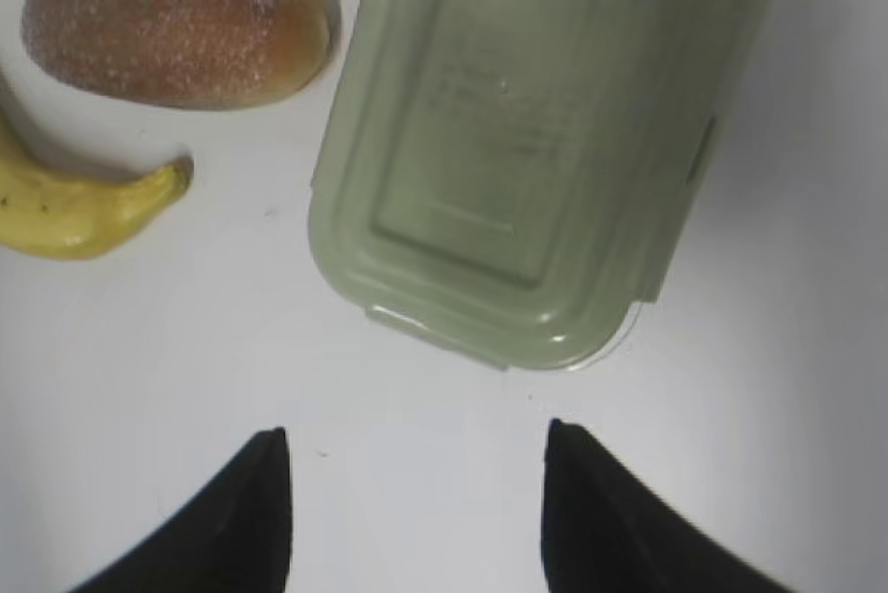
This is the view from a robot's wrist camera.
Determine if the bread at (183, 50) is positioned left of the end effector.
Answer:
yes
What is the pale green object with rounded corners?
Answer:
A lidded food container
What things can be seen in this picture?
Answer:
A banana, a bread roll and a green lidded container are on a white surface, with two dark gripper fingers in front.
How much further along its pointing direction must the tool tip go to reach the level of the bread at (183, 50)? [cm]
Answer:
16.0 cm
Are the gripper fingertips closer than 10 cm to the banana at (50, 199)?
Answer:
no
the 3d offset from hand to the box at (534, 177) in hand frame
[cm]
Answer:
right by 3.6 cm, up by 2.8 cm and forward by 10.1 cm
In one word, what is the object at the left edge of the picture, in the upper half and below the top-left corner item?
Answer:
Banana
